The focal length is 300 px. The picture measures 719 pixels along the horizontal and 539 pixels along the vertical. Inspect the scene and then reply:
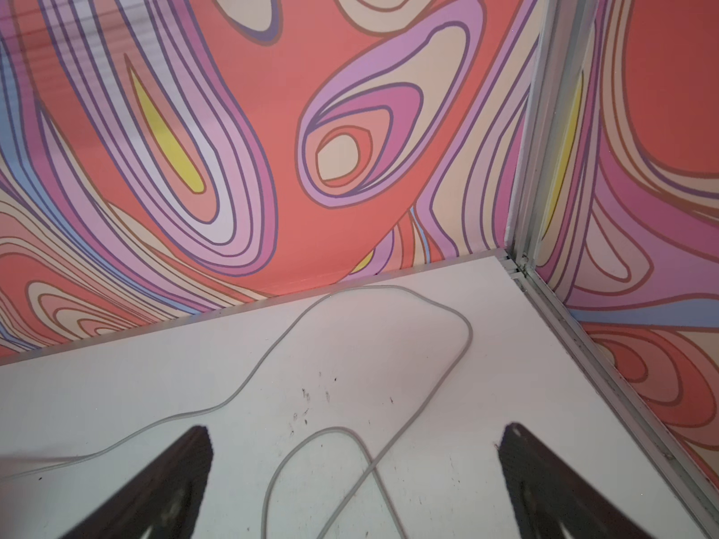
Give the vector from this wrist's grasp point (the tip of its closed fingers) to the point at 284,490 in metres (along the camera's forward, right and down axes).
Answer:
(0.194, -0.069, 0.148)

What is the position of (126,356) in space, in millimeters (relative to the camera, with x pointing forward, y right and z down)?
(451, -352, 123)

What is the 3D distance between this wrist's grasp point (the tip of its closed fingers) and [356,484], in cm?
22.7

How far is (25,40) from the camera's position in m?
0.30

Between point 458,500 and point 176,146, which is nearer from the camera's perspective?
point 458,500

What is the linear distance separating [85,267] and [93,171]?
6.14 inches

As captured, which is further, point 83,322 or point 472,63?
point 83,322

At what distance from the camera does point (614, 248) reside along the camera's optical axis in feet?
1.09

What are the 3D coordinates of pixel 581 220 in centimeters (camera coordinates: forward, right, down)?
(37.3, 27.1, -5.6)

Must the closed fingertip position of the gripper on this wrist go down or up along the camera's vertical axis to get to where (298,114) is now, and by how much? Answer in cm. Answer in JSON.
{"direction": "up", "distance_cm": 22.6}

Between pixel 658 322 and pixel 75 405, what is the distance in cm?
69.2

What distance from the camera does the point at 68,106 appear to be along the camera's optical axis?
13.26 inches

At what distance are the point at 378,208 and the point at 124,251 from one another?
14.94 inches

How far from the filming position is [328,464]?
0.30 metres

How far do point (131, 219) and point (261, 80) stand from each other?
259 mm

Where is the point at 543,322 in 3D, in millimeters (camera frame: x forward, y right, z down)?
(373, 224, 61)

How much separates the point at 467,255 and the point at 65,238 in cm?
60.0

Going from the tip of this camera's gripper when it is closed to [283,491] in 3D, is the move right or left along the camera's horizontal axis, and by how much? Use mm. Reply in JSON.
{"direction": "left", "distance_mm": 70}

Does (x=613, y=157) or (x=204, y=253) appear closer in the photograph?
(x=613, y=157)

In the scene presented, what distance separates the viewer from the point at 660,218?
0.28 m

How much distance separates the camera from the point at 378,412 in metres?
0.33

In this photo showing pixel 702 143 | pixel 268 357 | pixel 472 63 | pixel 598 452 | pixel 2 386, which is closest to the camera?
pixel 702 143

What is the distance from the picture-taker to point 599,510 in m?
0.06

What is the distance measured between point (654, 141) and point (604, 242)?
0.362ft

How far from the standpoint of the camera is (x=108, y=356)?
45.6 centimetres

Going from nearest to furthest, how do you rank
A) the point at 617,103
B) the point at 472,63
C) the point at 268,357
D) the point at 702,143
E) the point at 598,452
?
1. the point at 702,143
2. the point at 598,452
3. the point at 617,103
4. the point at 472,63
5. the point at 268,357

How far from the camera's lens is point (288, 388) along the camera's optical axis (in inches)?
14.41
